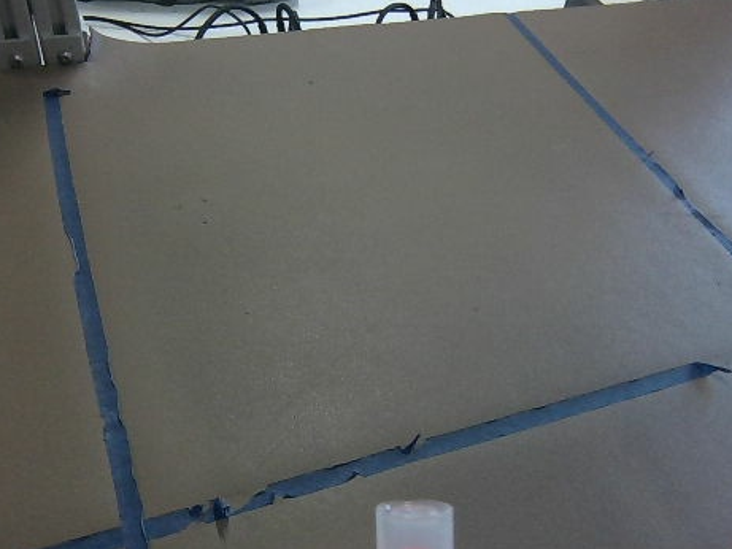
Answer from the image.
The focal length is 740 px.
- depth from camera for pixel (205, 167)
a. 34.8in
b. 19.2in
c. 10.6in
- b
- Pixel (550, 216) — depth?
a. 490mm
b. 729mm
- a
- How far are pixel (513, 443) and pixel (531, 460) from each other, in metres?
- 0.012m
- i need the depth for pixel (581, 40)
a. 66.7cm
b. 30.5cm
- a
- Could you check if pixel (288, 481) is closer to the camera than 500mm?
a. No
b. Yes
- b
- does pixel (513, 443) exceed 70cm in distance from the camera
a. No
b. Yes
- a
